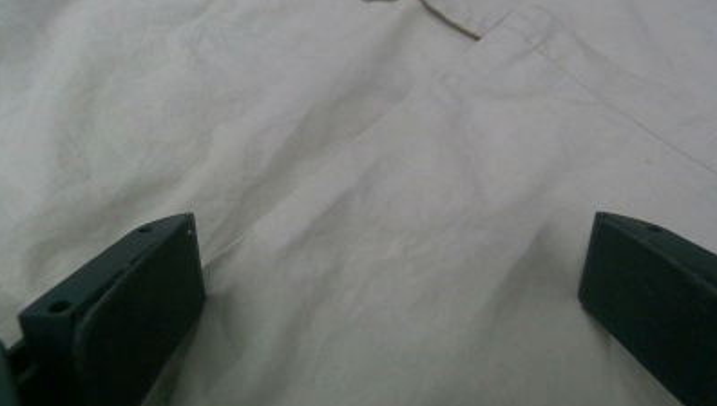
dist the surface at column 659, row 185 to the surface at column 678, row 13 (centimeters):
7.9
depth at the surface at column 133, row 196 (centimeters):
10.3
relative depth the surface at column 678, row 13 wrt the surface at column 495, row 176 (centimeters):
3.4
